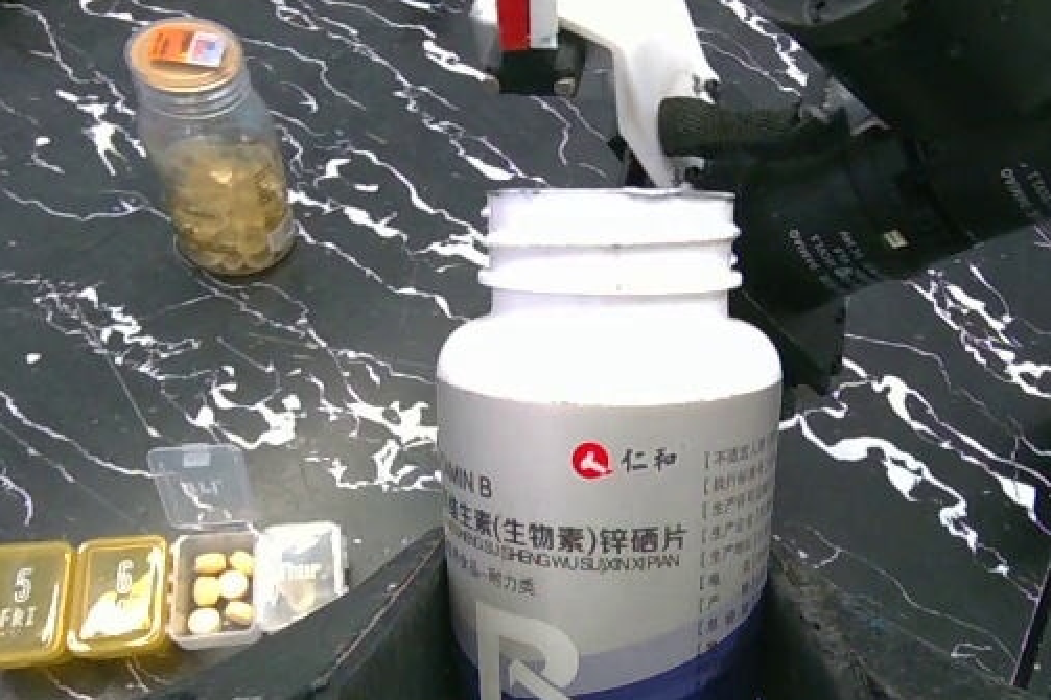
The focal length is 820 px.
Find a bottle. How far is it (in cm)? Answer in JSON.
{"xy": [606, 404], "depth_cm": 10.0}
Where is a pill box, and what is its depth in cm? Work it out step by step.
Pixel: (21, 581)
Opposite edges: (19, 544), (19, 667)
Apparent size = 667 - 544 = 123 px
Actual size: about 4.1 cm
Distance from the camera = focal length * actual size / apparent size = 820 * 4.1 / 123 = 27.3 cm
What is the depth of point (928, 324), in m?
0.44
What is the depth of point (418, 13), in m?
0.48
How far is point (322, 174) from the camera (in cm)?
40.6
